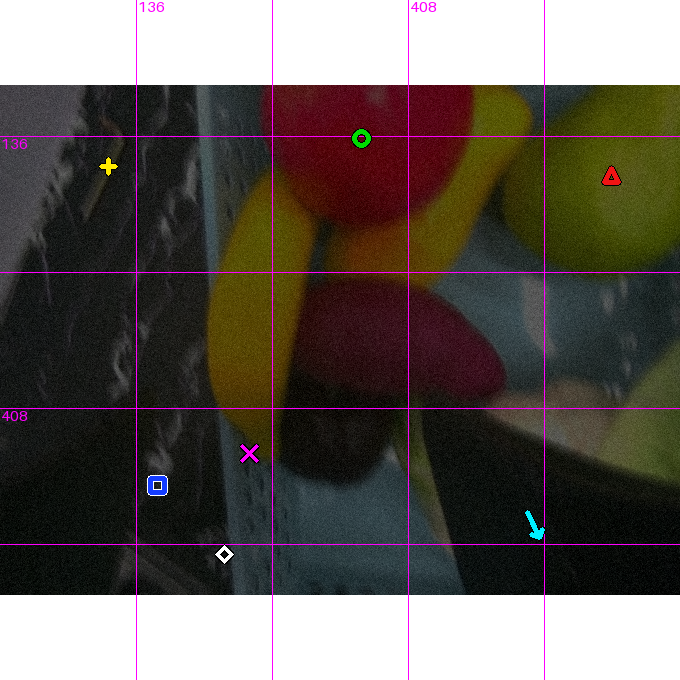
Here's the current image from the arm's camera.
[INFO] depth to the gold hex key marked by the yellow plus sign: 11.3in.
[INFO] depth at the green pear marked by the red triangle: 7.0in.
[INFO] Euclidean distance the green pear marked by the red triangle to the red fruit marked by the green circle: 3.8in.
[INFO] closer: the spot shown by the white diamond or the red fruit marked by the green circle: The red fruit marked by the green circle.
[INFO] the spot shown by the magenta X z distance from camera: 8.5in.
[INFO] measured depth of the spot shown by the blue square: 12.0in.
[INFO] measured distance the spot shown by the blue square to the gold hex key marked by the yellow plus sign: 8.5in.
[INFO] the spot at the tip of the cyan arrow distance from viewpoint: 3.3in.
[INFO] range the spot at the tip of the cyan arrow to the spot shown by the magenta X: 6.1in.
